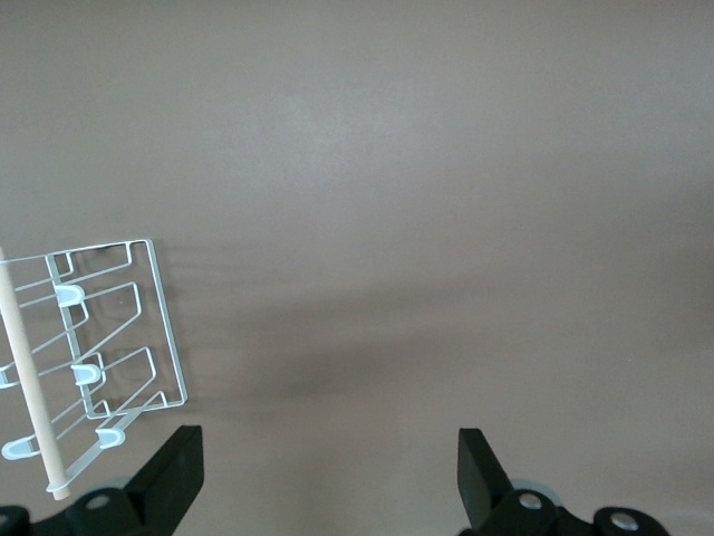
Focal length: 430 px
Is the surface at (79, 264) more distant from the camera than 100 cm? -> nope
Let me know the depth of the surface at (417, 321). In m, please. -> Its depth is about 0.578 m.
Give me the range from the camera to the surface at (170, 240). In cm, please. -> 55.1 cm or so.
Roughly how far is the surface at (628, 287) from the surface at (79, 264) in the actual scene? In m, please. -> Around 0.723 m, point to point.
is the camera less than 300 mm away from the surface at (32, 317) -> nope
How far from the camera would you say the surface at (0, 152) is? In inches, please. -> That's 20.7 in.
